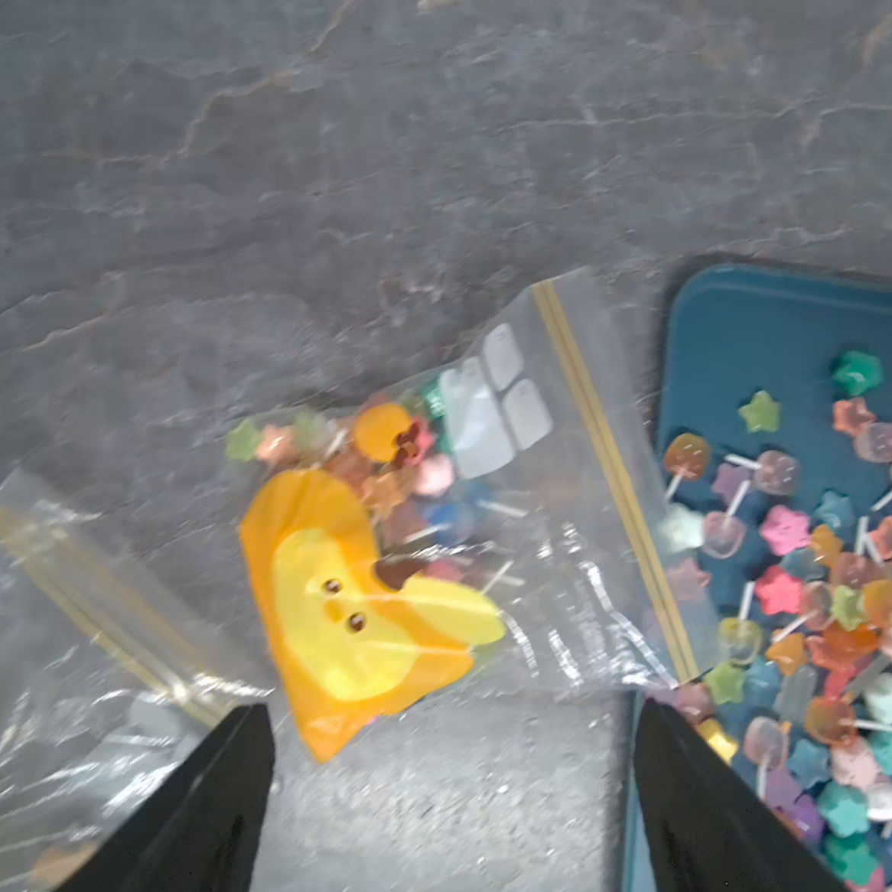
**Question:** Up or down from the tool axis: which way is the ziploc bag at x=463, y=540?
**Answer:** Move the gripper down.

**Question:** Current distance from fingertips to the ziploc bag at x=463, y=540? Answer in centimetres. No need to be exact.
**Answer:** 14cm away.

